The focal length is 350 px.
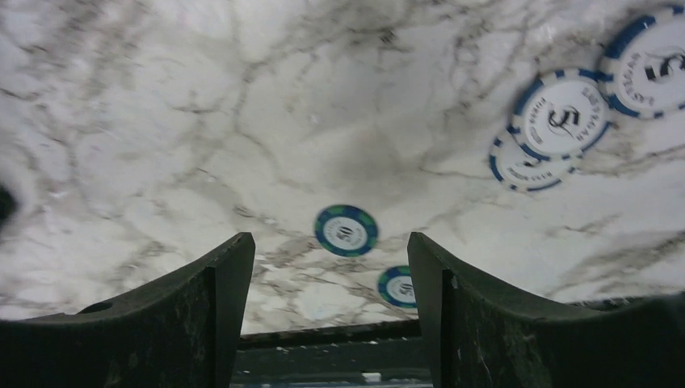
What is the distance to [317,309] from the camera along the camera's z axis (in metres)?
0.271

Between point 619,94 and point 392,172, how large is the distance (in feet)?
0.331

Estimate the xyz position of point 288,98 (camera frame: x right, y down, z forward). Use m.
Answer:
(-0.028, -0.049, 0.174)

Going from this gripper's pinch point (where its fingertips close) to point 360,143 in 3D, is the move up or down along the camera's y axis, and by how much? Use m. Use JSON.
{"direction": "up", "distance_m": 0.046}

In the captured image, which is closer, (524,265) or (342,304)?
(524,265)

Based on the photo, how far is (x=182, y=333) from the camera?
0.273ft

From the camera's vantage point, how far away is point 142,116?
19.7 centimetres

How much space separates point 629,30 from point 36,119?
308 millimetres

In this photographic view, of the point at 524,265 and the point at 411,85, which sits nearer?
the point at 411,85

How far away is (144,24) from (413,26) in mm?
126

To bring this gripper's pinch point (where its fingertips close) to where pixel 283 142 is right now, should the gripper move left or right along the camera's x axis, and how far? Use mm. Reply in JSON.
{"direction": "left", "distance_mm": 28}

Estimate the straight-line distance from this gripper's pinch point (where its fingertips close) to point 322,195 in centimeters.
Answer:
6.0

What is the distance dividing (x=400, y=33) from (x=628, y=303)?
208 mm

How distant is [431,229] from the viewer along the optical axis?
205 millimetres

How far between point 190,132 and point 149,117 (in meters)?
0.025

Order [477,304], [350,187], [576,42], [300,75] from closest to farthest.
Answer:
[477,304]
[576,42]
[300,75]
[350,187]

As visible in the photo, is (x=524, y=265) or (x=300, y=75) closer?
(x=300, y=75)

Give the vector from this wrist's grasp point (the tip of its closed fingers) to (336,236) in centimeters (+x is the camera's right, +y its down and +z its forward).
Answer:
(0.0, 0.6, 7.1)

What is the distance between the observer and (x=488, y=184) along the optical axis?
7.10 inches

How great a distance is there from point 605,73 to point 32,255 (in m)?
0.426

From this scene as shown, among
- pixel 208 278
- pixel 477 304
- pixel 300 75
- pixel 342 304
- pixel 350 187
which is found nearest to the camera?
pixel 477 304

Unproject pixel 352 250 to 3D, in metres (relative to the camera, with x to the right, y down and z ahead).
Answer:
(0.005, 0.035, 0.225)

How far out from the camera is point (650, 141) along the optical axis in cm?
15.3

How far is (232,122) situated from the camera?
0.188 meters

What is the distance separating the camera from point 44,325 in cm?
4.5

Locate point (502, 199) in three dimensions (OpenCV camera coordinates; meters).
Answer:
(0.083, 0.002, 0.184)

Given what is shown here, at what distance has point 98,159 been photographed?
22.4 centimetres
